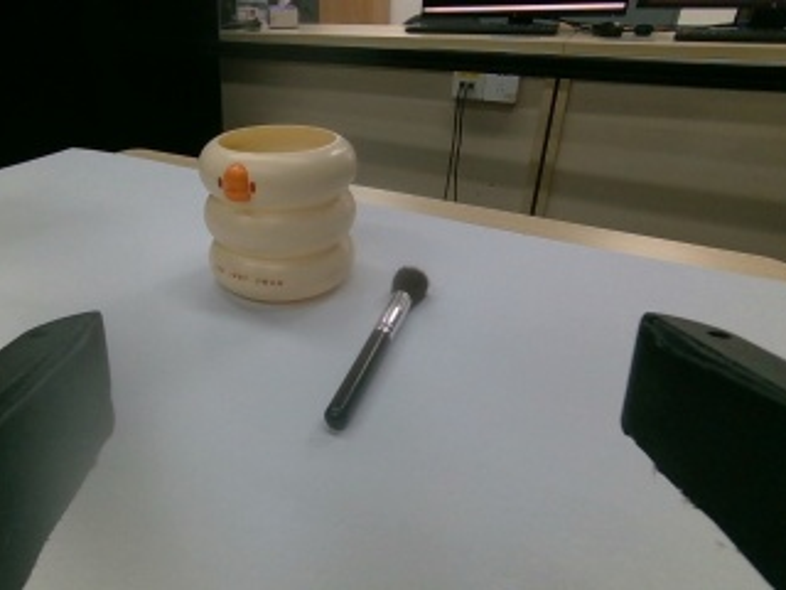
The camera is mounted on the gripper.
The breadth of the cream ringed cup is about 97 millimeters.
The actual distance between the black makeup brush at (377, 345) and the cream ringed cup at (276, 215) is close to 99 millimeters.
In camera coordinates, the black makeup brush has a depth of 299 millimeters.
The cream ringed cup is at a depth of 324 millimeters.
